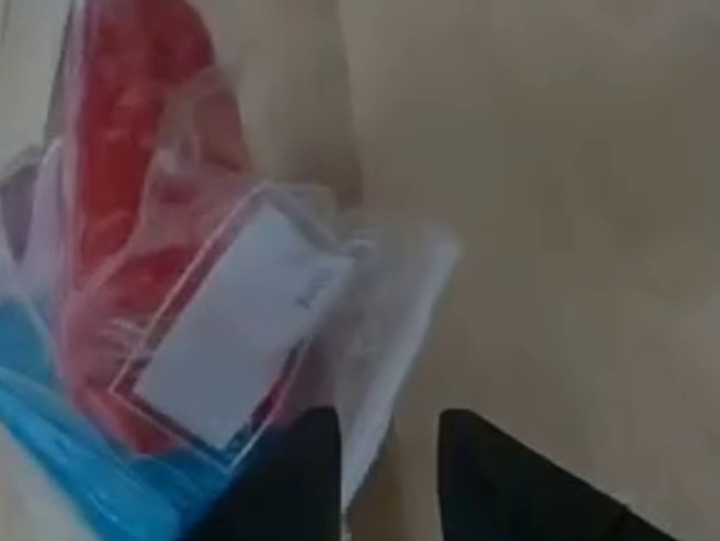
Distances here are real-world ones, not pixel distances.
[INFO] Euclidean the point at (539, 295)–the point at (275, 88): 0.113 m
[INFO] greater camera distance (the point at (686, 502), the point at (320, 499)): The point at (686, 502)
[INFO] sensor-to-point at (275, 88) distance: 0.259 m
